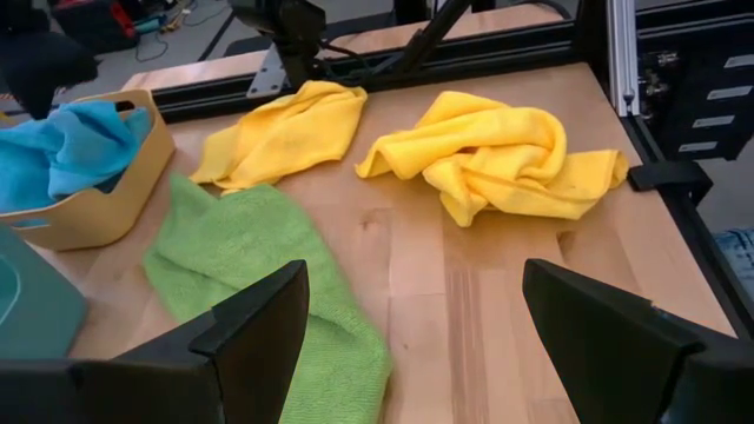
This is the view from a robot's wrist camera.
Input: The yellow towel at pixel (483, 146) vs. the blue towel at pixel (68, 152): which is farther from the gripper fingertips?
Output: The blue towel.
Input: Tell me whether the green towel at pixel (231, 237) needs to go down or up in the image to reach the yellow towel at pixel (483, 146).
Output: Up.
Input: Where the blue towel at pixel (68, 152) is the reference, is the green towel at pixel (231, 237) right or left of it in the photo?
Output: Right.
